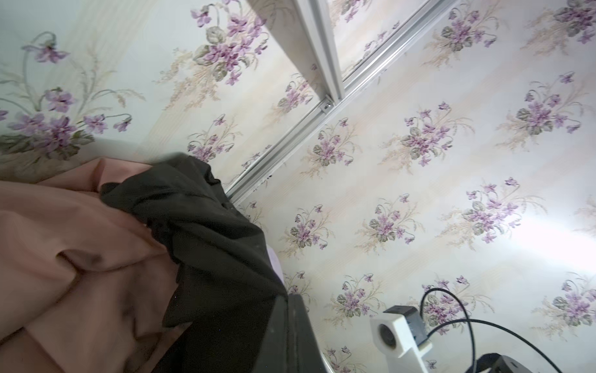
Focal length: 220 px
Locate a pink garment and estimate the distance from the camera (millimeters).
[67, 241], 202 mm
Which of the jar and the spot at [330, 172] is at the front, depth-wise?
Not in frame.
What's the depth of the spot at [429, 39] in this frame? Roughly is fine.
Roughly 516 mm.
